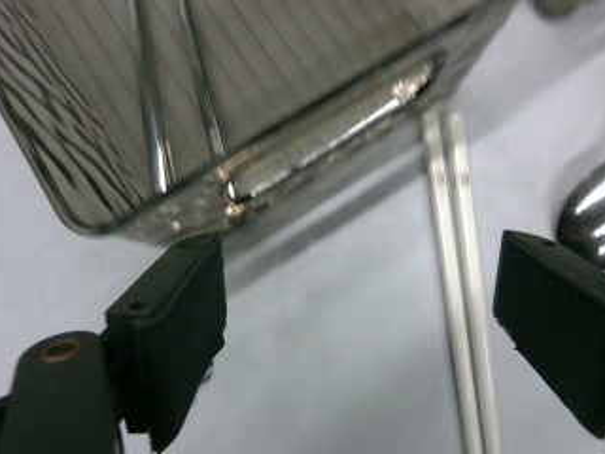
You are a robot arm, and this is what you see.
which is nearer, the point at (352, 373) or the point at (199, 311)
[1] the point at (352, 373)
[2] the point at (199, 311)
[2] the point at (199, 311)
Which has the larger distance to the camera, the point at (78, 86) or the point at (165, 237)?
[1] the point at (78, 86)
[2] the point at (165, 237)
[1] the point at (78, 86)
Could you estimate how far the white chopsticks at pixel (458, 313) is from the camera?
[1] 0.082 m
[2] 0.351 m
[3] 0.039 m
[4] 0.169 m
[4] 0.169 m
how far is the white chopsticks at pixel (458, 313) from the point at (394, 40) in real life
[1] 0.368 m
[2] 0.626 m
[3] 0.127 m
[4] 0.216 m
[3] 0.127 m
Find the depth of the point at (275, 430).
[1] 0.167 m
[2] 0.365 m
[1] 0.167 m
